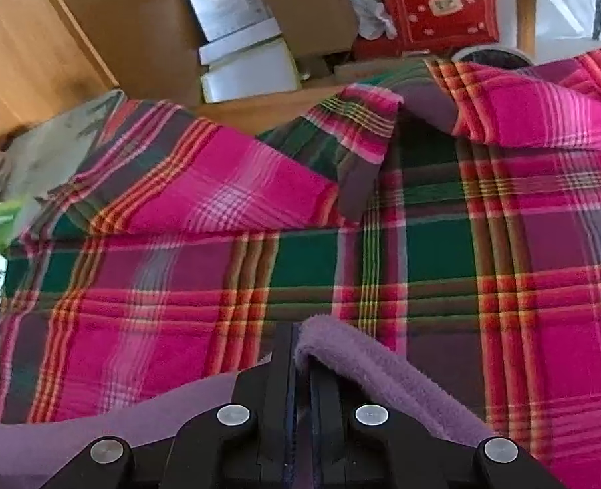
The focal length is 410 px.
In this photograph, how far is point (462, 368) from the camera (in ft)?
0.569

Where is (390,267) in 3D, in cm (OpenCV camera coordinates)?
(4.7, 1.2, 21.3)

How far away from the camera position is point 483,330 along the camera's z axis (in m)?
0.179

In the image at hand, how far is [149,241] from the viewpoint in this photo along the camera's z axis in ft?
0.906

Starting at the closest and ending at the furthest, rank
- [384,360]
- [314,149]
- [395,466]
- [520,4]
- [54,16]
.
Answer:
[395,466] → [384,360] → [314,149] → [54,16] → [520,4]

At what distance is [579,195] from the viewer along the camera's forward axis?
0.197 metres

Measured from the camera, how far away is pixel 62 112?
765 millimetres

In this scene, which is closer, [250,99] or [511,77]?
[511,77]

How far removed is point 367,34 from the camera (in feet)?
3.150

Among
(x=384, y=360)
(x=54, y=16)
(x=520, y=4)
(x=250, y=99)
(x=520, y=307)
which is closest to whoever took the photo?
(x=384, y=360)

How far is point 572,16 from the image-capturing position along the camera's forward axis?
1.130 metres

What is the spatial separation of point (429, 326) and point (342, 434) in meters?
0.125

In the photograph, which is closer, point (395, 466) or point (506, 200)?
point (395, 466)

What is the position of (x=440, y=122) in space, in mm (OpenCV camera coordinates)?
(74, -64, 200)

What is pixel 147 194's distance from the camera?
0.282 meters

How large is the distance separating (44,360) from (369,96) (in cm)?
28.1

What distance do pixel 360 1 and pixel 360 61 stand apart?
166mm

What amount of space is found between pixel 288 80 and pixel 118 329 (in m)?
0.902

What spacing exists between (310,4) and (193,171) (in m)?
0.762

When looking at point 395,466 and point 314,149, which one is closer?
point 395,466

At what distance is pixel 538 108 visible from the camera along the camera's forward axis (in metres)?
0.196

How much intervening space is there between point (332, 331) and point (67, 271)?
0.269 meters

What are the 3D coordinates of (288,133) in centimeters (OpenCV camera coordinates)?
(-0.9, -7.7, 27.8)
